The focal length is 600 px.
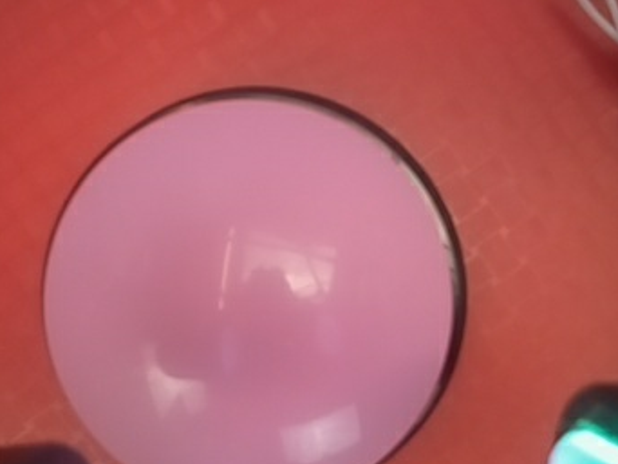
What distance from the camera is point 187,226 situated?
101 millimetres

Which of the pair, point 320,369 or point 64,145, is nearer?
point 320,369

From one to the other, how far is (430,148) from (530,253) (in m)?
0.03

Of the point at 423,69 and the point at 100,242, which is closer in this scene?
the point at 100,242

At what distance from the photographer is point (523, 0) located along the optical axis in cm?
13.7

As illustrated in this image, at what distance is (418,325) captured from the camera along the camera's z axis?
0.10m

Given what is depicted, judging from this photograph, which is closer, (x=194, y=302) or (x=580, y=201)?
(x=194, y=302)

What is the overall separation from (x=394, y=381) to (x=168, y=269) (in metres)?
0.04

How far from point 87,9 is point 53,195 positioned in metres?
0.04

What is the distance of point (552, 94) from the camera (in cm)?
13.6

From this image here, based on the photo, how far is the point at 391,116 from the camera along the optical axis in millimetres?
136

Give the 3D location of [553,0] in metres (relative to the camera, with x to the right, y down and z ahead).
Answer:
(0.057, -0.054, 0.137)

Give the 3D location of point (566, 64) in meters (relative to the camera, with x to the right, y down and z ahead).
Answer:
(0.060, -0.039, 0.136)

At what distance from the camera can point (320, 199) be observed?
101mm

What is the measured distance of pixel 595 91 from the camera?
0.14 metres

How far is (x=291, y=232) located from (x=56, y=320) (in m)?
0.04

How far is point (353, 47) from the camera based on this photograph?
0.449 ft

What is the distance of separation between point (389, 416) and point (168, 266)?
0.04 m

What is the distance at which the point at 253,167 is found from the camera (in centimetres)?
10.2

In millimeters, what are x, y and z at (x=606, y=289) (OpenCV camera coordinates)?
(69, 13, 134)
